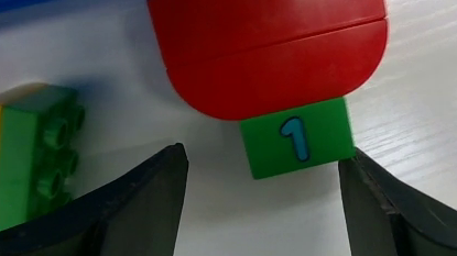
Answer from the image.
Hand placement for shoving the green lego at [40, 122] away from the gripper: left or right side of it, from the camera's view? right
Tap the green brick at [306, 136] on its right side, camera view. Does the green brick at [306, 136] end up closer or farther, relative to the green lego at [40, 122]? closer
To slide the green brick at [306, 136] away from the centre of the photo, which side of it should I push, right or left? left
